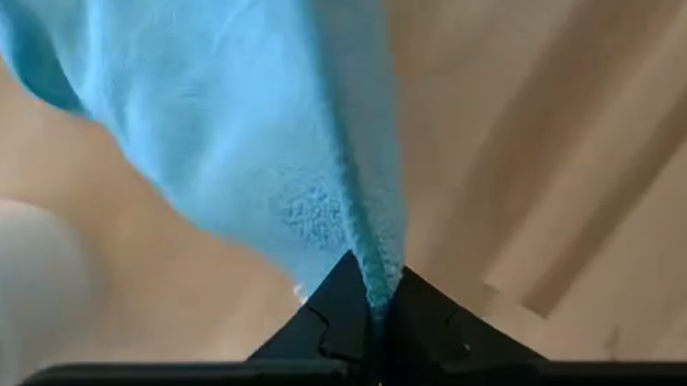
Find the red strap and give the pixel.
This image doesn't seem to have a red strap in it.
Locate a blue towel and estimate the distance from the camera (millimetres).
(x=374, y=281), 87 mm
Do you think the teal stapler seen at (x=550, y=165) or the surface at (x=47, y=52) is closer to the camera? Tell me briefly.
I can't find the teal stapler in this picture.
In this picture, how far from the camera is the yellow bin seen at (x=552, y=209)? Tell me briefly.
This image doesn't seem to have a yellow bin in it.
